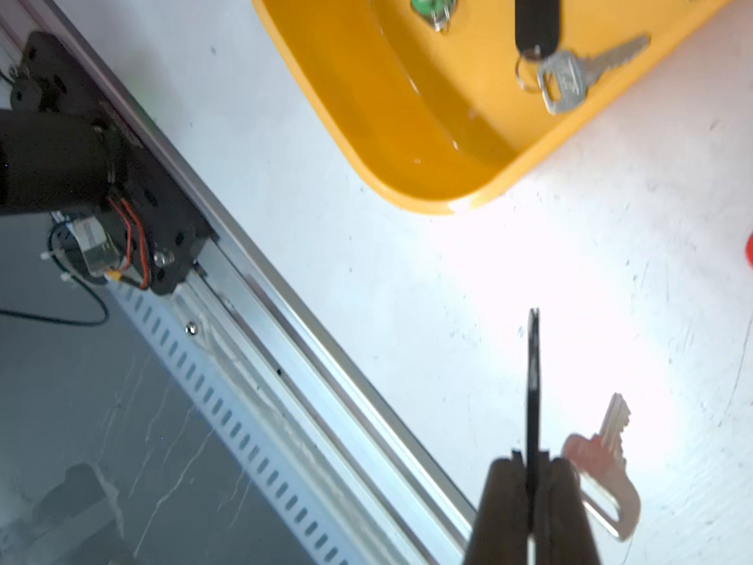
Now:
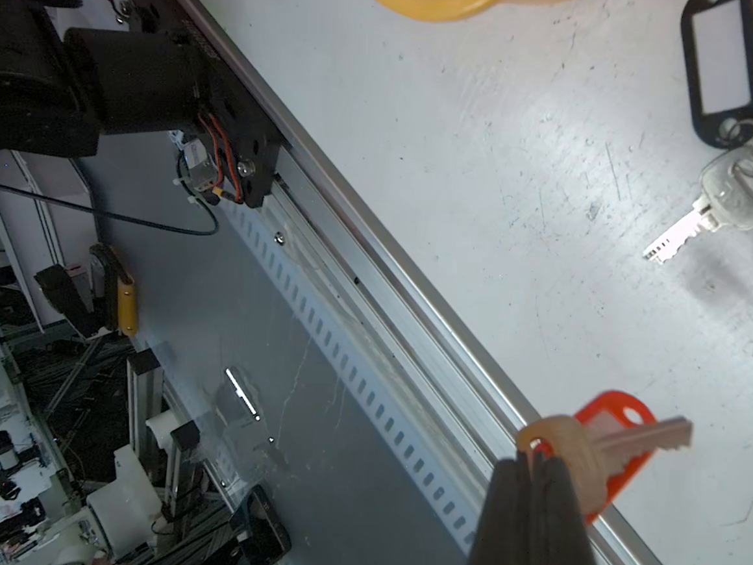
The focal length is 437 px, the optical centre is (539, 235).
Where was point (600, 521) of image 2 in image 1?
out of view
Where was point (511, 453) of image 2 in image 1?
[433, 531]
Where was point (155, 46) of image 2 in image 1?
[71, 131]
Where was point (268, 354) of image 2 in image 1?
[145, 448]
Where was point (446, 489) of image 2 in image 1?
out of view
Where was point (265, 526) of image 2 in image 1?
out of view
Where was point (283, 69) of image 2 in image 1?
[225, 171]
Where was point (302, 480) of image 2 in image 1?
out of view
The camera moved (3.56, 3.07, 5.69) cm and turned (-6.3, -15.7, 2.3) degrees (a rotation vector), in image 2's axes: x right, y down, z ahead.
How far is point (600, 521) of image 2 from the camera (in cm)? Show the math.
Same point in image 1: out of view, so can't triangulate
Depth: about 22.3 cm
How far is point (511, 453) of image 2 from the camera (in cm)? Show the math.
Same point in image 1: (433, 531)
Lens distortion: small, but non-square pixels can throw off triangulation
Depth: about 25.1 cm
